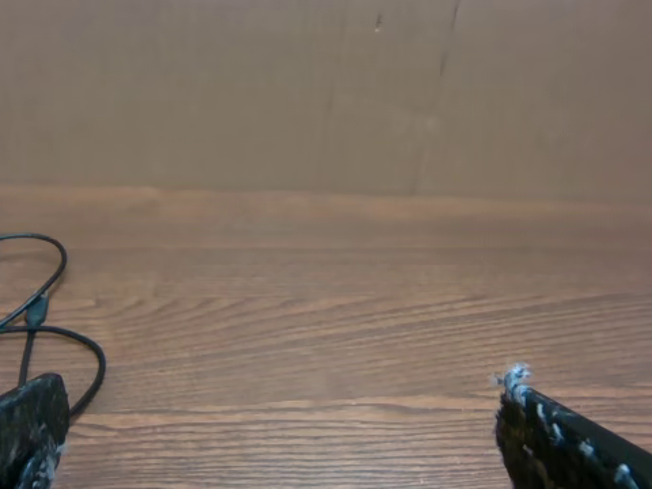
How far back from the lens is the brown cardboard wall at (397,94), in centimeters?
60

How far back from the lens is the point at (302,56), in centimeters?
55

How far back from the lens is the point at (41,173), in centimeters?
54

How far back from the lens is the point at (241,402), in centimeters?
30

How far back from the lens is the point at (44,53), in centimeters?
48

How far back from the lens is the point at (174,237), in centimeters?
48

